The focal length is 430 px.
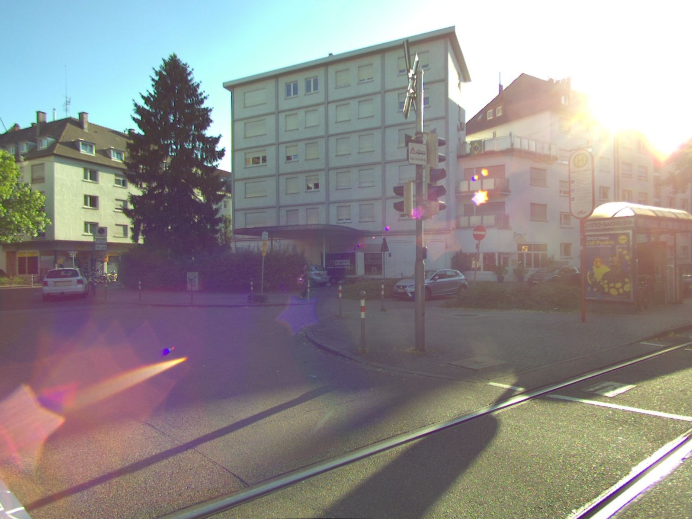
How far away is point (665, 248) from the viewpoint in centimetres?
1427

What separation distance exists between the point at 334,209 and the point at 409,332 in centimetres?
2924

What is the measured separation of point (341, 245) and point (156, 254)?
55.0 ft

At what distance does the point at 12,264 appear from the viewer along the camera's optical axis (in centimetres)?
4471

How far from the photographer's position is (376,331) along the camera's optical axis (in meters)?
9.75

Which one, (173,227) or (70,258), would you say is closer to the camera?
(173,227)

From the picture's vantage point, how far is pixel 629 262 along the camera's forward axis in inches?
461

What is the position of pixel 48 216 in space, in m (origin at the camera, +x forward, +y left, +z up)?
(40.99, 29.34, 4.18)

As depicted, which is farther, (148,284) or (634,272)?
(148,284)

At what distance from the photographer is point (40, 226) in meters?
38.0

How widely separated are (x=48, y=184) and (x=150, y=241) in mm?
25539

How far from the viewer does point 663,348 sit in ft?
23.5

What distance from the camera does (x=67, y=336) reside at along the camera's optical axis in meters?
10.6

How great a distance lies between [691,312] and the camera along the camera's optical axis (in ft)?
36.2

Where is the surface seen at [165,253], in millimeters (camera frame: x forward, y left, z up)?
(25031, 10694, 334)

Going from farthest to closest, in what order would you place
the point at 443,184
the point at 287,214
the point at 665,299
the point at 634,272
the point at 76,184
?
the point at 76,184
the point at 287,214
the point at 443,184
the point at 665,299
the point at 634,272

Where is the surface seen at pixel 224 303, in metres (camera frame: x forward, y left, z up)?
(21.18, 6.07, -2.12)

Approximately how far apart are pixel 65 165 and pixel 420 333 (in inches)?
1781

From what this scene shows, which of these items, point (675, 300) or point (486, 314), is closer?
point (486, 314)

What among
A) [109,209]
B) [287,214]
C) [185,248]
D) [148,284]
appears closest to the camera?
[148,284]

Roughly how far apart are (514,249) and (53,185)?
43.3 metres

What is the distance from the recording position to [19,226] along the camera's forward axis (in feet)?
122

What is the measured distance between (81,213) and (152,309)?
107 ft
